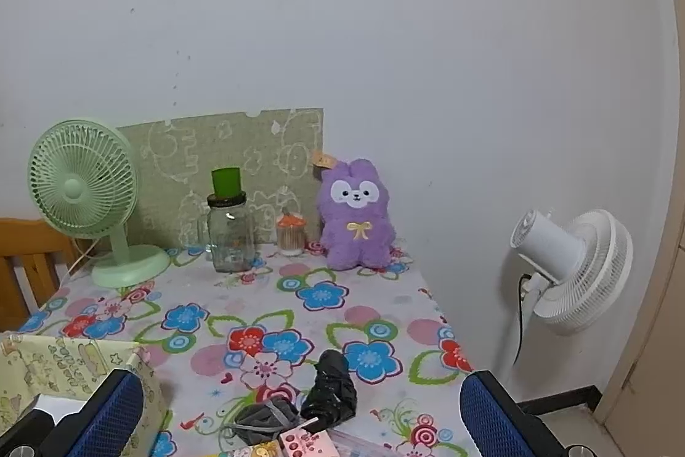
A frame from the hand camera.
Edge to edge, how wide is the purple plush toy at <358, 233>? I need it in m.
That'd be about 0.123 meters.

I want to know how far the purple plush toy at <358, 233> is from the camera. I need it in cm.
Estimated at 67.4 centimeters.

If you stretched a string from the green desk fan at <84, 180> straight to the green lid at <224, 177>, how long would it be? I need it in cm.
Straight line: 24.6 centimeters.

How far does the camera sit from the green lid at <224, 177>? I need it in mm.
It's about 645 millimeters away.

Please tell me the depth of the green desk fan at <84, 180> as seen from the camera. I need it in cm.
53.7 centimeters or so.

